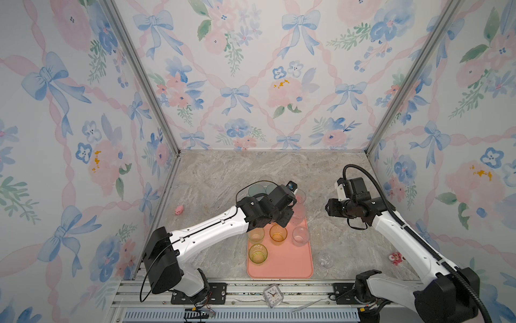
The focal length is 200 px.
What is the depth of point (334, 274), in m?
0.807
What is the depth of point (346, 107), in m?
1.064
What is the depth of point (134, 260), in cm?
86.9
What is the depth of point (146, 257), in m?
0.458
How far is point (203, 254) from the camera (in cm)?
85.2
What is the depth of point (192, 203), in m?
1.010
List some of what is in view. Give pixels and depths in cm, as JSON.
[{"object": "green glass cup", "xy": [258, 253], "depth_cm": 84.6}, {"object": "clear plastic stick", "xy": [303, 307], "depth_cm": 73.2}, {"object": "small white clock", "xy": [273, 294], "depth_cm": 73.8}, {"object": "small clear glass", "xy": [326, 260], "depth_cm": 82.4}, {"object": "pink toy pig", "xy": [178, 210], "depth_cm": 95.6}]
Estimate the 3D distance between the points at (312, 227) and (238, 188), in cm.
42.4
